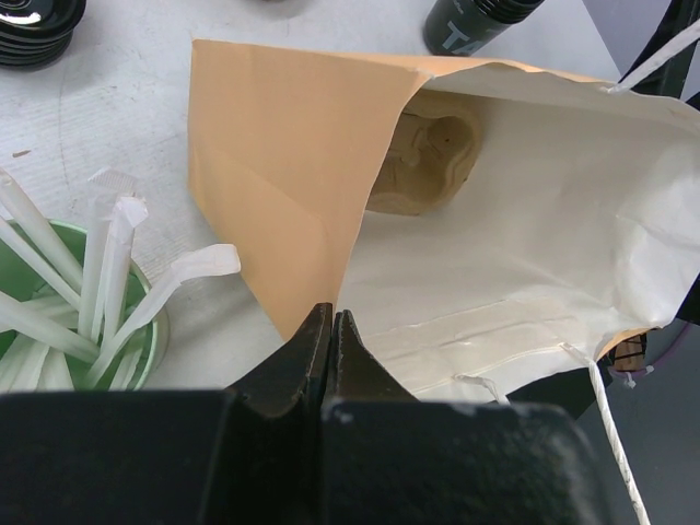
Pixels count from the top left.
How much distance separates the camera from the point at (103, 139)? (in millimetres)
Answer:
355
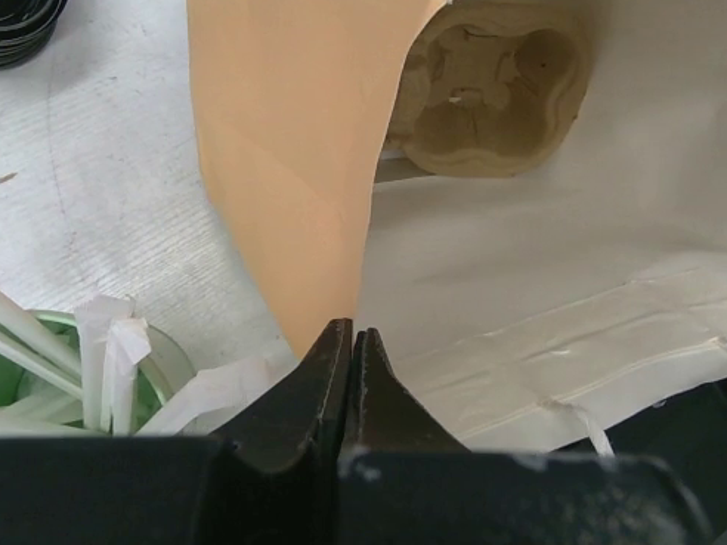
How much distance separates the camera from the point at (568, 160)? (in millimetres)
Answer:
336
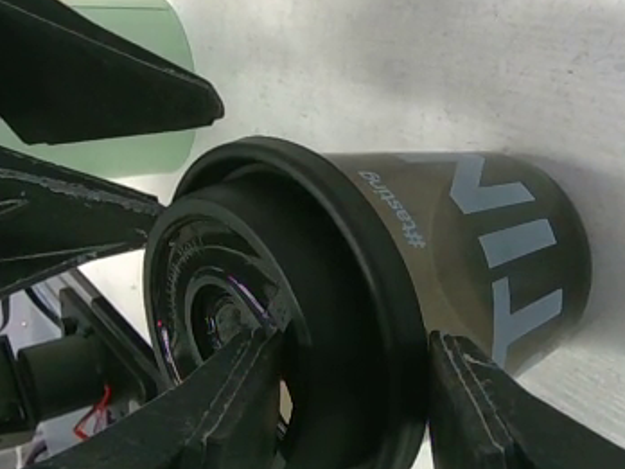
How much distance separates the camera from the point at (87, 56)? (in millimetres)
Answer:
202
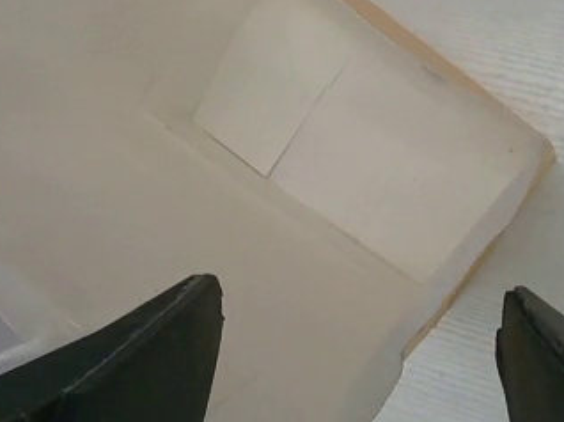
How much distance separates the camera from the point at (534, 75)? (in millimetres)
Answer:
388
